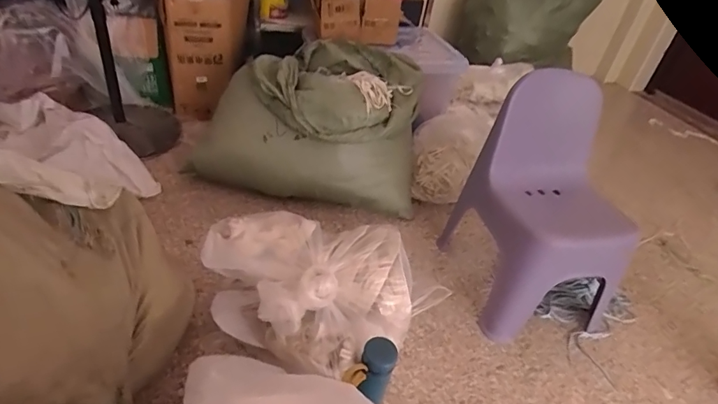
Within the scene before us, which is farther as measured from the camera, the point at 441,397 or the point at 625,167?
the point at 625,167

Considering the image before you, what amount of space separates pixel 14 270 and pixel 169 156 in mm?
969

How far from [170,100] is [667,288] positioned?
70.93 inches

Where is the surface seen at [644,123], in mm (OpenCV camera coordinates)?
(1450, -399, 2229)

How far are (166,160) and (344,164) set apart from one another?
25.73 inches

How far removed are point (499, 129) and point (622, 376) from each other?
0.682 metres

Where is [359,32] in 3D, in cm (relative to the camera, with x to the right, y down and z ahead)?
(0.3, -57.4, 148.5)

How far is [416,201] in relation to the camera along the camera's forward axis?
4.888 ft

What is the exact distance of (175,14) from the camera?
136.3cm

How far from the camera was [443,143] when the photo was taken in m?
1.444

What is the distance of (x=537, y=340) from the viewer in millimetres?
1130

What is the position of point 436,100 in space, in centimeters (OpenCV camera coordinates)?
(30.0, -39.4, 170.3)

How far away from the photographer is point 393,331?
3.108 feet

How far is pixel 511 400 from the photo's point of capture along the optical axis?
3.265 feet

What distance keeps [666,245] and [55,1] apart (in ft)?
7.710

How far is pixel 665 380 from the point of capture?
3.581 feet

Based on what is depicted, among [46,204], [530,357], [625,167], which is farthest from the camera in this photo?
[625,167]

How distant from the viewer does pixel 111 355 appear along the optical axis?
68.1cm

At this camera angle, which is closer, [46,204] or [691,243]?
[46,204]

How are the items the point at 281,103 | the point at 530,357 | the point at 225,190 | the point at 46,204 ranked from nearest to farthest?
the point at 46,204 → the point at 530,357 → the point at 281,103 → the point at 225,190

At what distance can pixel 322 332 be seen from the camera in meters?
0.859

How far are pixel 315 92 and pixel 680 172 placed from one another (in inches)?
66.22

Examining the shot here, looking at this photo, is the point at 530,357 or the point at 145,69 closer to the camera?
the point at 530,357
